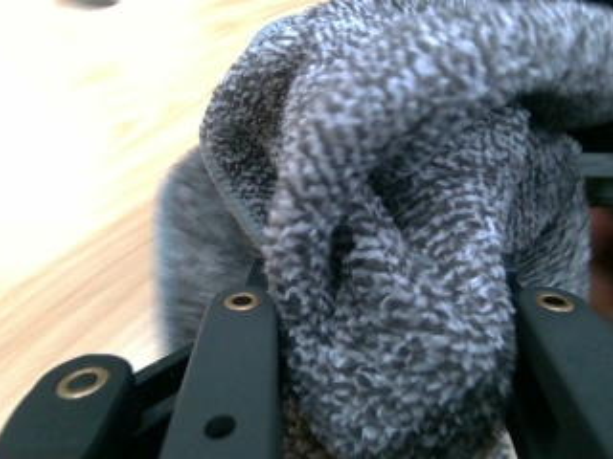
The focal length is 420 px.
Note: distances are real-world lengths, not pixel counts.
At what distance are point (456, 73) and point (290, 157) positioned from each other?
0.107 feet

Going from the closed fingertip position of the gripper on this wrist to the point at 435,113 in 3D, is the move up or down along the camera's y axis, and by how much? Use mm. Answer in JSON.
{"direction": "up", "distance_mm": 28}

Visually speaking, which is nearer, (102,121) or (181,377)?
(181,377)

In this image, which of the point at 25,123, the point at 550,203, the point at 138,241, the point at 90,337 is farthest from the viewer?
the point at 25,123

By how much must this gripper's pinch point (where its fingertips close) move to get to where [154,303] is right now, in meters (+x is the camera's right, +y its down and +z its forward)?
(-0.087, 0.027, 0.087)

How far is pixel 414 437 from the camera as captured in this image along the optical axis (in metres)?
0.065

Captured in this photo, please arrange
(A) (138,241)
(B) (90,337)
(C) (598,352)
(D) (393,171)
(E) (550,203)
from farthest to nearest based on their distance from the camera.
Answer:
(A) (138,241)
(B) (90,337)
(E) (550,203)
(D) (393,171)
(C) (598,352)

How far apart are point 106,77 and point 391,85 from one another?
0.971 ft

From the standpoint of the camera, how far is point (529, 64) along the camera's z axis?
76 mm

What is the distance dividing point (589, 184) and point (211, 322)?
118 mm

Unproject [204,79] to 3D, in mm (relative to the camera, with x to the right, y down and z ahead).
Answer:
(-79, -116, 325)

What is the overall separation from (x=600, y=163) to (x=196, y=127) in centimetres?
23.8

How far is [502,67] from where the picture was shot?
73 mm

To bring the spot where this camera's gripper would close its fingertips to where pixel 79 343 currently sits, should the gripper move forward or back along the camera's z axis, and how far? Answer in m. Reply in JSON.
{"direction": "forward", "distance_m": 0.069}

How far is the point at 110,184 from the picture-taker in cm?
24.2

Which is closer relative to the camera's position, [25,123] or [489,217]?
[489,217]

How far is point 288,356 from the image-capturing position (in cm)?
7.3

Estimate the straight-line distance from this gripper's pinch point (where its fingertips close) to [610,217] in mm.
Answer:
83

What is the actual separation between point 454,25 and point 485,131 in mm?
21

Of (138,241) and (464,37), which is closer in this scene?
(464,37)

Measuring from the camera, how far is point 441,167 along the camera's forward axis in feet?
0.261

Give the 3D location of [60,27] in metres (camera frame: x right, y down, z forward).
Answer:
(-0.194, -0.160, 0.336)

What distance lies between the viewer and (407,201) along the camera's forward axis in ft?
0.262

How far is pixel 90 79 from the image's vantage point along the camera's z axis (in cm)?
30.1

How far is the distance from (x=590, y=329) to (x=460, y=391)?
0.023m

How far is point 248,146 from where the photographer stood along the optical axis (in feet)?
0.363

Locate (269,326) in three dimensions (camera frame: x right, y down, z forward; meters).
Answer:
(-0.006, 0.016, 0.070)
